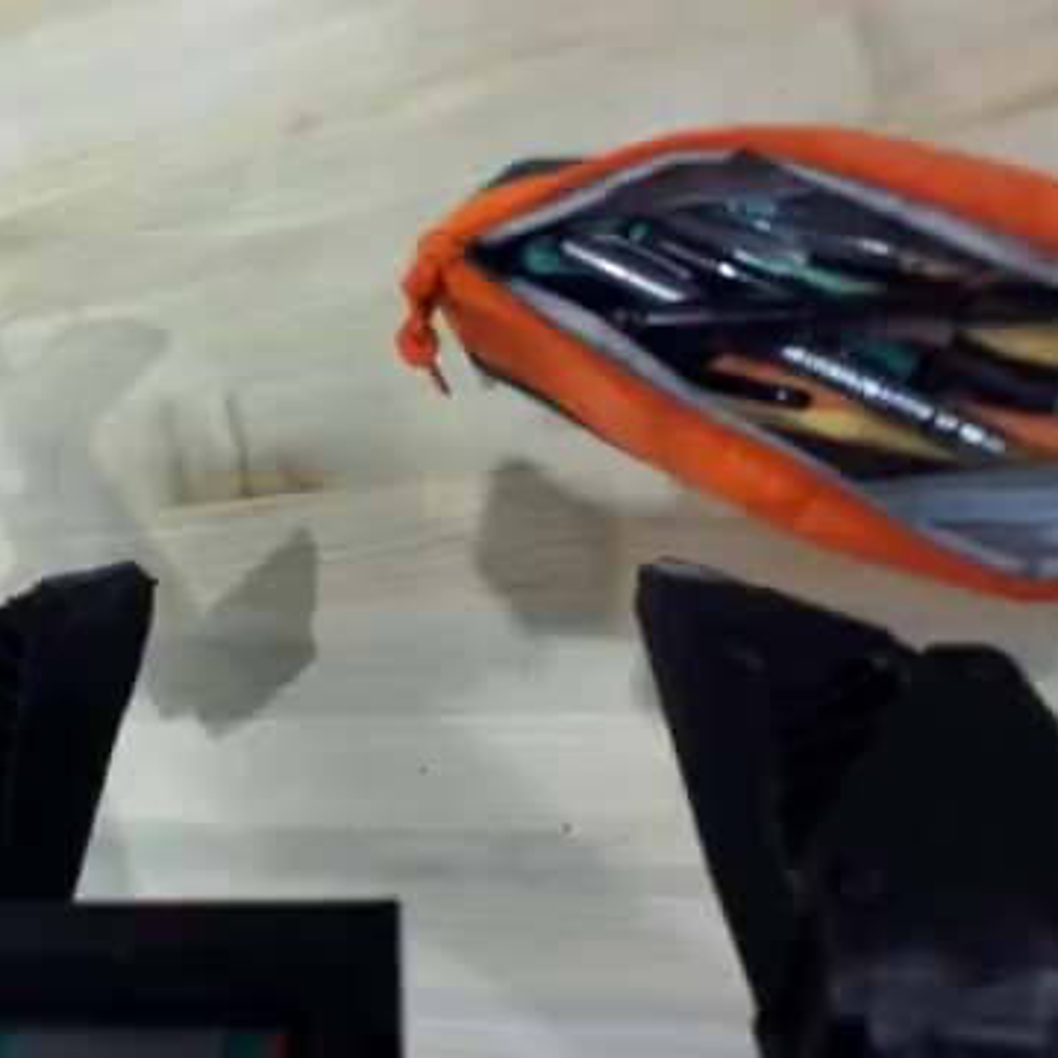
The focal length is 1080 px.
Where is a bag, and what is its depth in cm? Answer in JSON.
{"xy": [883, 333], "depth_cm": 31.1}
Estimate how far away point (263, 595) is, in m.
0.446
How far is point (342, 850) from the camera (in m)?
0.439
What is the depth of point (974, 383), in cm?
30.6
